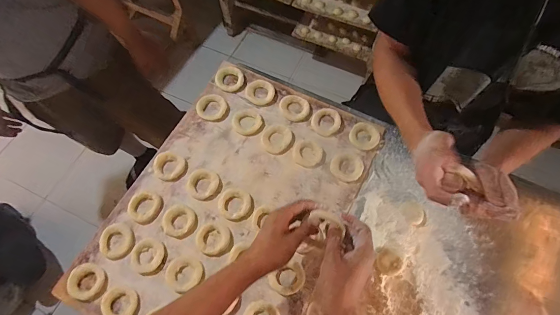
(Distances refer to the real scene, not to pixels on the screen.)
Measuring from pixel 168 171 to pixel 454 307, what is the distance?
2.009 ft

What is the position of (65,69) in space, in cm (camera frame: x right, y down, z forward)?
(-57.7, -23.8, 88.5)

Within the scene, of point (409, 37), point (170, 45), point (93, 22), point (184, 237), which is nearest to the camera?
point (409, 37)

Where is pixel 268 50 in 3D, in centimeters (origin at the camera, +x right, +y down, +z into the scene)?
(-7.3, -66.8, 204.9)

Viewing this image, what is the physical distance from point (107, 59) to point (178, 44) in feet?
3.460

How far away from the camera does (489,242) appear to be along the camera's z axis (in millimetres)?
636

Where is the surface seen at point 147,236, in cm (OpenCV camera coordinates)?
(-25.7, 15.3, 64.0)

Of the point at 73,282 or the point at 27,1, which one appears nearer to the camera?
the point at 73,282

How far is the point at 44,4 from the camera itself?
81.9 centimetres

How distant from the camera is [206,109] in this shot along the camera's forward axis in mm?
765

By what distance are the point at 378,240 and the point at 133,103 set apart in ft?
3.421

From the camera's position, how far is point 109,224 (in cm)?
64.5

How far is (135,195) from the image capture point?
676 mm

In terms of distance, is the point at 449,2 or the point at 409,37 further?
the point at 409,37

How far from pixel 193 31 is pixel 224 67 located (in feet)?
4.691

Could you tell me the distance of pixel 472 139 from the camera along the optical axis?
71.6 centimetres

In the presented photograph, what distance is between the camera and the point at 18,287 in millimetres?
1305

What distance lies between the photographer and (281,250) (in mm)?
509

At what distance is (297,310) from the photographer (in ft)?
1.935

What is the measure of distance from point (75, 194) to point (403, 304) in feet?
5.797

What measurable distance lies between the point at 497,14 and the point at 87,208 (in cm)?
194.0

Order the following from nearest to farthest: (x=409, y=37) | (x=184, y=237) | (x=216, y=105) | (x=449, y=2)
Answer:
(x=449, y=2) < (x=409, y=37) < (x=184, y=237) < (x=216, y=105)

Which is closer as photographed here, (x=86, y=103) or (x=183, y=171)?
(x=183, y=171)
